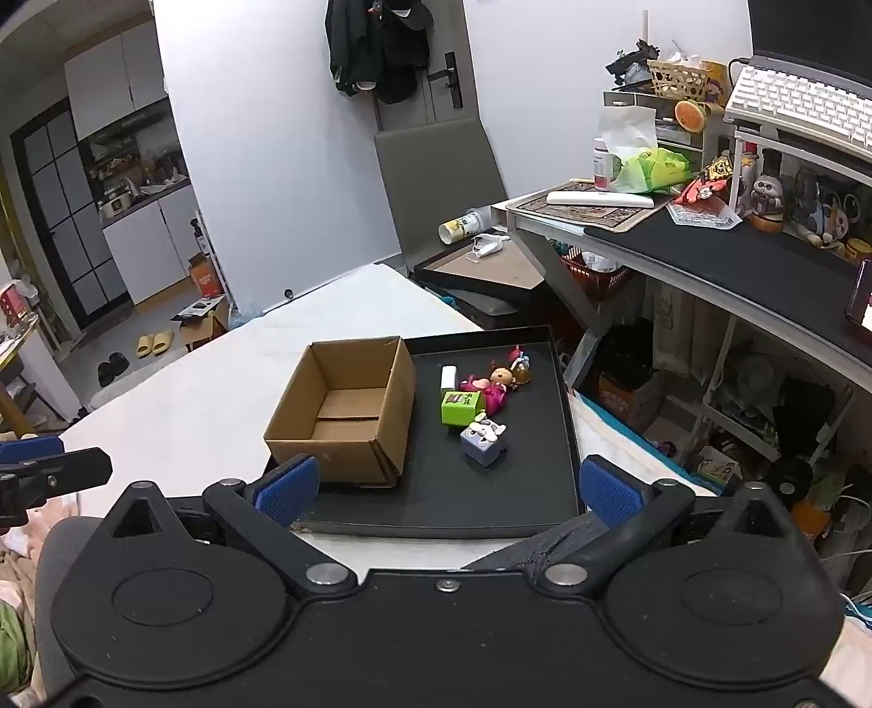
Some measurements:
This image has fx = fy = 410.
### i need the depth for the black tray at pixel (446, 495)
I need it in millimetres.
464 millimetres

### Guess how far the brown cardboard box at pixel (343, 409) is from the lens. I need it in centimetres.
59.4 centimetres

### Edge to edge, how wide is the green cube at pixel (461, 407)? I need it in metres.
0.053 metres

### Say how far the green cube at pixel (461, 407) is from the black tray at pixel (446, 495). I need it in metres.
0.112 metres

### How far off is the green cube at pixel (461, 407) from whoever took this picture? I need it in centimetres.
50.8 centimetres

